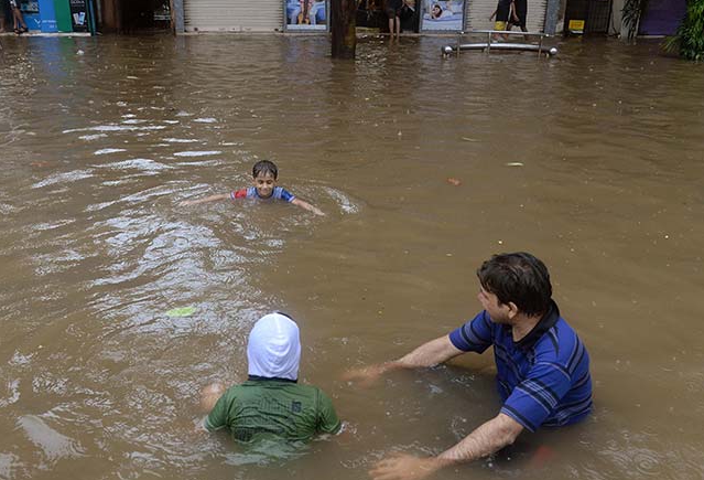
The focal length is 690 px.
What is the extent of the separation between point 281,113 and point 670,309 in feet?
21.7

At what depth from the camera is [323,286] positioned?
4.57 m

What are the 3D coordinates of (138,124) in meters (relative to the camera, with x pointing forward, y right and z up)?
(9.04, -2.82, 1.53)

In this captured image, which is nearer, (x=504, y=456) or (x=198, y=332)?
(x=504, y=456)

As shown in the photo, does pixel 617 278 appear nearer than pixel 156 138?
Yes

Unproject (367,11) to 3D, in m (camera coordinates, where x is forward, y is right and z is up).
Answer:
(23.29, 0.52, 7.75)

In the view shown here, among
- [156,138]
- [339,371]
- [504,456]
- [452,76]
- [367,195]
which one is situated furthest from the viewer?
[452,76]

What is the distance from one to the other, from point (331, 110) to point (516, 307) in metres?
7.42

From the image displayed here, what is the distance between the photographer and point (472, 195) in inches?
246

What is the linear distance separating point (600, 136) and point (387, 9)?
14.3 meters

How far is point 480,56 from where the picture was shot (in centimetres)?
1652

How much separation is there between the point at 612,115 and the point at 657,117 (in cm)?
60

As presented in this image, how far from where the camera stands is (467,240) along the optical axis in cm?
529

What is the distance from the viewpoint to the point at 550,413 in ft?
9.38

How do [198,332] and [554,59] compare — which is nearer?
[198,332]

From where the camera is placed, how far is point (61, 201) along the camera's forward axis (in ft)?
19.6

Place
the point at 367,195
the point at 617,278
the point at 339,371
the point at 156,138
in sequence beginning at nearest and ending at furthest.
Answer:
the point at 339,371 < the point at 617,278 < the point at 367,195 < the point at 156,138

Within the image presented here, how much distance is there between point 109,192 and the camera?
6.27 meters

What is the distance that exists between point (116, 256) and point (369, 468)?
2811 mm

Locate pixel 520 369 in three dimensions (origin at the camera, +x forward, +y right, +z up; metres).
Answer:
(3.04, 0.74, -0.57)

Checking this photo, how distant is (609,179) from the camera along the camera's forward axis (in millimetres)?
6751

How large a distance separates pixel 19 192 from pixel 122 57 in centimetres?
1034

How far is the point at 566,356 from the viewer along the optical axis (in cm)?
288
